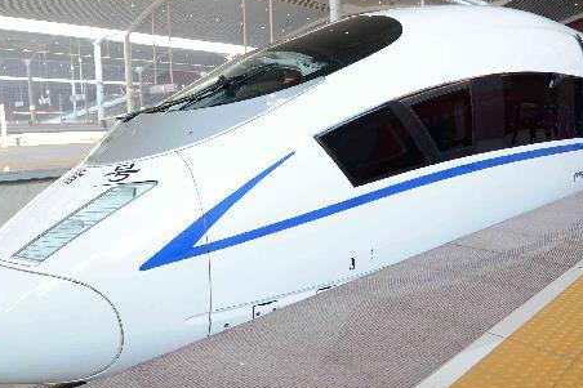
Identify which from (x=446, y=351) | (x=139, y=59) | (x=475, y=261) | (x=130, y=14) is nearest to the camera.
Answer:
(x=446, y=351)

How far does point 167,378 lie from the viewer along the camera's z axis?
2.13 m

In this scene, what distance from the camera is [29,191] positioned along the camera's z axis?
742cm

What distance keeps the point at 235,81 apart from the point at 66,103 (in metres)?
37.7

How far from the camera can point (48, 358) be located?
2.08 m

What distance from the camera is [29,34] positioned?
29354 mm

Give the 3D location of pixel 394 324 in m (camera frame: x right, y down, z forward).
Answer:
(0.49, 0.60, 2.31)

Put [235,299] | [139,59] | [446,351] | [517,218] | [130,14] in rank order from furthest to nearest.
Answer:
[139,59], [130,14], [517,218], [235,299], [446,351]

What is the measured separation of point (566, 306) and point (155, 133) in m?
2.22

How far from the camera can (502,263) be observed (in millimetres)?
2937

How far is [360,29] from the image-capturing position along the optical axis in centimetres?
326

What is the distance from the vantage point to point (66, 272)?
82.5 inches

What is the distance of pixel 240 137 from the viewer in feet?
8.30

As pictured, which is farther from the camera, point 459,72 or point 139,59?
point 139,59

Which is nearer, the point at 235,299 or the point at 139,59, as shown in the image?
the point at 235,299

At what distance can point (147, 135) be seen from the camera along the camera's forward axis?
274cm

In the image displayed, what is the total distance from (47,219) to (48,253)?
299 millimetres

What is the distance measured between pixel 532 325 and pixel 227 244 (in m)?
1.39

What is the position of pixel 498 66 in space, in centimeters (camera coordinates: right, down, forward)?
(156, -96, 352)

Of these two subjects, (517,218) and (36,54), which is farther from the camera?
(36,54)

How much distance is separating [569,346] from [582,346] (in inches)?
2.0

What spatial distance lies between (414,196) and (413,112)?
20.1 inches

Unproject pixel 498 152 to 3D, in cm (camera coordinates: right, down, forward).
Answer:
(154, -30, 351)
